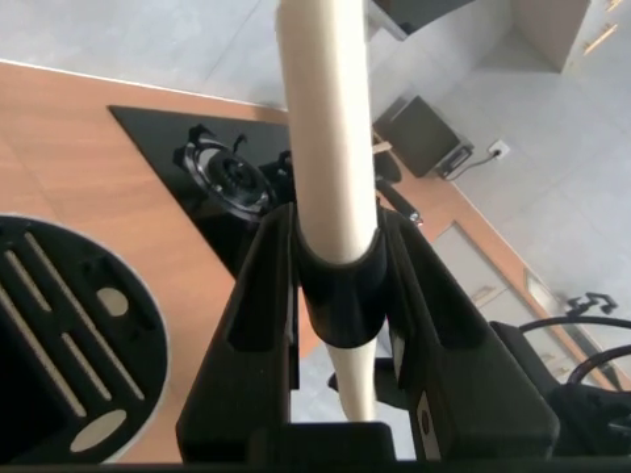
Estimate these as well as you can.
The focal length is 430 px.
The camera's distance to the black hob at (203, 184) comes out to 0.71 metres.
The photo places pixel (122, 363) at a depth of 0.20 metres.
Along the camera's viewing axis, pixel (548, 150) is 1.84 metres out.
